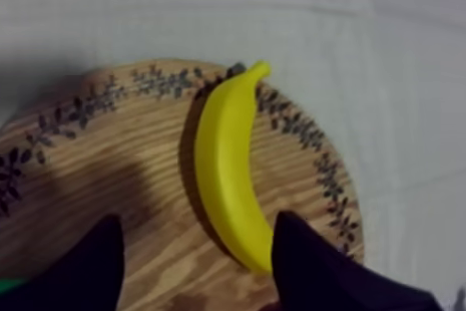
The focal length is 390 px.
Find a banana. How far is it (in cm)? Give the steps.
Location: (230, 179)
Edge pixels: (231, 77), (234, 259)
Apparent size = √((234 - 231)² + (259 - 77)²) = 182 px
Physical size ≈ 12.7 cm
Distance = focal length × physical size / apparent size = 390 × 12.7 / 182 = 27.2 cm
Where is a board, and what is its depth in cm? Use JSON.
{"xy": [88, 175], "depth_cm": 24.9}
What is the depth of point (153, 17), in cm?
27.8
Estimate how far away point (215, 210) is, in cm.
25.3
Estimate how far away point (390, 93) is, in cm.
35.6
